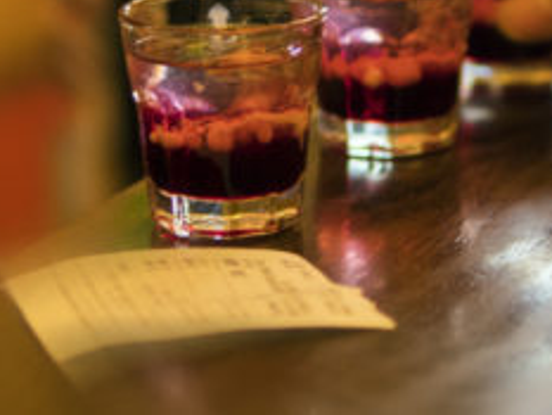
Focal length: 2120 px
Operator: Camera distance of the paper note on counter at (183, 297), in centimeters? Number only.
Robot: 55.2
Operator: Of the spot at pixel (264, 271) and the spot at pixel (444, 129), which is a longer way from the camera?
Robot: spot at pixel (444, 129)
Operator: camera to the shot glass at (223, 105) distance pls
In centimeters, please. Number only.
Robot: 61.1
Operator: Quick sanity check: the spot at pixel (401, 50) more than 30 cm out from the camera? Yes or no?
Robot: yes
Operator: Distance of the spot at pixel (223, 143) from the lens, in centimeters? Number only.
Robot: 60.7
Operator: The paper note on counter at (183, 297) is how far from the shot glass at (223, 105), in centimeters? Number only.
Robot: 7.5
